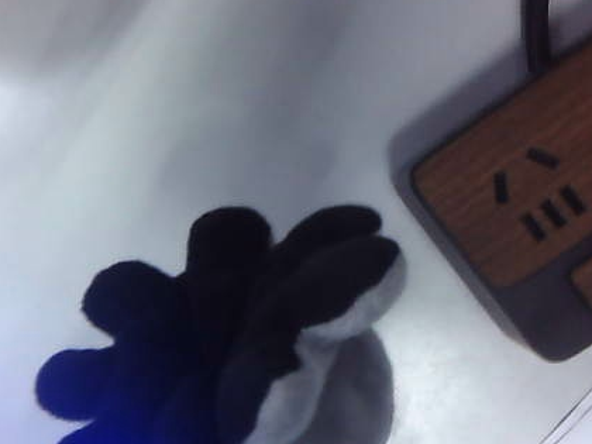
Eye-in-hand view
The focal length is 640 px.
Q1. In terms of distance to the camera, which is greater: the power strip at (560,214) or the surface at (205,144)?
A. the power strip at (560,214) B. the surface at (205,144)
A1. B

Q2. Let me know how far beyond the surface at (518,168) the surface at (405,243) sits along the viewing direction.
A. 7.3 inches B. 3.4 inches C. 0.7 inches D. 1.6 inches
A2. D

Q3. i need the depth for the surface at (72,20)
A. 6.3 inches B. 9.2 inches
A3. B

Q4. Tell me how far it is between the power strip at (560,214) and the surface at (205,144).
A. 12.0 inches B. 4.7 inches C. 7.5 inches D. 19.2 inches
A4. B

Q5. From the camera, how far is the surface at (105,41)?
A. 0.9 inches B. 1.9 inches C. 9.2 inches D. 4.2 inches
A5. C

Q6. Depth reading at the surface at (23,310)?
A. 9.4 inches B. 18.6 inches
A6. A

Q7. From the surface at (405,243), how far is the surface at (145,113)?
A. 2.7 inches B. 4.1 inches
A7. B

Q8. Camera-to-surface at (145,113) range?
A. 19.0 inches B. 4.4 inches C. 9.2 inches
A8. C

